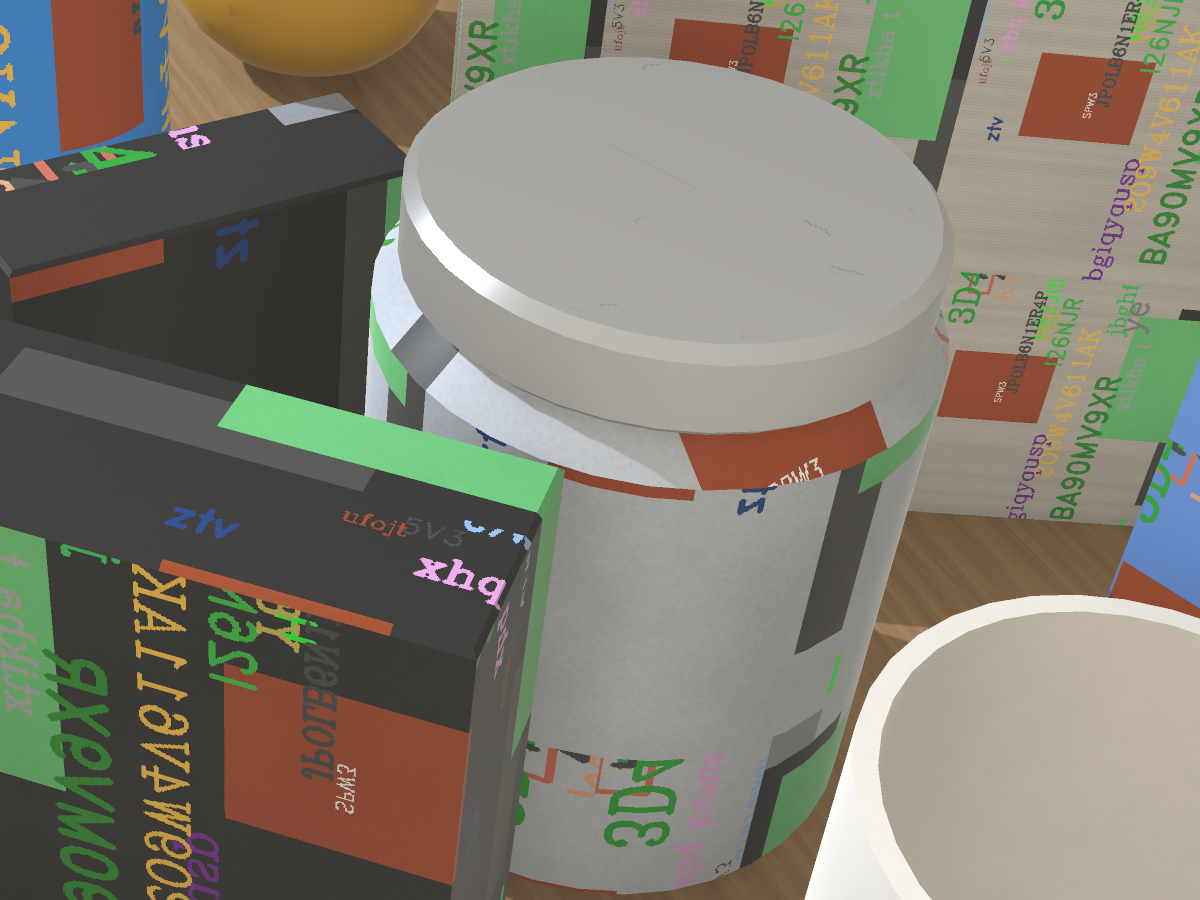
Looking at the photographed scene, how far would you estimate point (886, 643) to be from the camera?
1.218ft

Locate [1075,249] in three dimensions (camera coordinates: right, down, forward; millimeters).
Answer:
(88, -37, 361)

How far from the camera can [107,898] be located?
0.274m

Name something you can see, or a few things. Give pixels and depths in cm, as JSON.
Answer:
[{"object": "jar", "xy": [685, 426], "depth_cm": 25.4}]

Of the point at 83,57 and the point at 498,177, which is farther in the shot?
the point at 83,57

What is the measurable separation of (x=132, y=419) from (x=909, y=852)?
119mm

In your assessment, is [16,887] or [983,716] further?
[16,887]

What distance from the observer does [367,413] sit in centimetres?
29.4

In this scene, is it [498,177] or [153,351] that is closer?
[498,177]

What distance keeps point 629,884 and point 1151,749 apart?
9.1 cm

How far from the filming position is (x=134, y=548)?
0.233 m

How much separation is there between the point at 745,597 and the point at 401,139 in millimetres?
252

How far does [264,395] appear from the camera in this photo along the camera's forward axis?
25.8 centimetres

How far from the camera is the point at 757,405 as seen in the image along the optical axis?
0.832ft

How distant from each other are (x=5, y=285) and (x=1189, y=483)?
0.174m

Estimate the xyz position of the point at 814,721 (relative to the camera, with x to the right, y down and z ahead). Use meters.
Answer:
(0.033, 0.042, 0.304)

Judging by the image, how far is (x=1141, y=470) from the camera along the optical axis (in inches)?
15.61

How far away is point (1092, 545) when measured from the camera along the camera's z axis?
1.316ft
